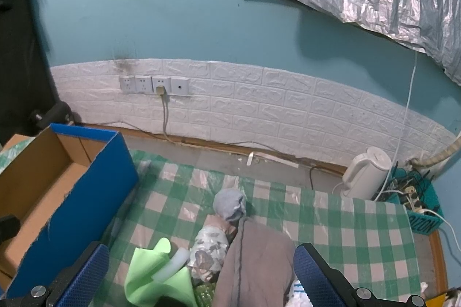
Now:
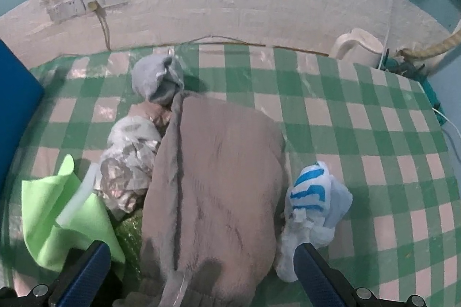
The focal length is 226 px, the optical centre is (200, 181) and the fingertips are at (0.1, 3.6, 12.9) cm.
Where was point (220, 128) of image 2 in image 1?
[263, 244]
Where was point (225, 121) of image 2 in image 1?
[266, 240]
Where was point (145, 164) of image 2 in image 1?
[220, 257]
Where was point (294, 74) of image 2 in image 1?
[311, 208]
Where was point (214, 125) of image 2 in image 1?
[260, 242]
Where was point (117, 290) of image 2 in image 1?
out of view
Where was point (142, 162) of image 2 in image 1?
[219, 256]
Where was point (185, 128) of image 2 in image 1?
[244, 242]
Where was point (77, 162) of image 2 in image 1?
[167, 243]
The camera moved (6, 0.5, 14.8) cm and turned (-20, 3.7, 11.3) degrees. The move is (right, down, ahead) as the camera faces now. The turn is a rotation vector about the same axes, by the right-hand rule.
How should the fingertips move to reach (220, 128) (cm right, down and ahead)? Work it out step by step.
Match in image 1: (263, 244)
Lens distortion: too large to triangulate
Depth by eye ≈ 18.5 cm
Right of the camera = (x − centre x) × depth / focal length = (220 − 200) × 18.5 / 226 = 1.6 cm
Down from the camera = (y − centre y) × depth / focal length = (128 − 181) × 18.5 / 226 = -4.3 cm
Offset = (right, down, depth) − fingertips = (1.6, -4.3, 18.5) − (0.1, 3.6, 12.9) = (1.5, -7.9, 5.6) cm
Would closing now pinch that exact spot? no
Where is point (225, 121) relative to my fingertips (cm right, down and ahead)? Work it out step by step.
Match in image 1: (266, 240)
Lens distortion: too large to triangulate
Depth by eye ≈ 18.6 cm
Right of the camera ≈ 2.1 cm
Down from the camera ≈ -5.1 cm
Offset = (right, down, depth) − fingertips = (2.1, -5.1, 18.6) − (0.1, 3.6, 12.9) = (2.0, -8.7, 5.7) cm
Would closing now pinch that exact spot? no
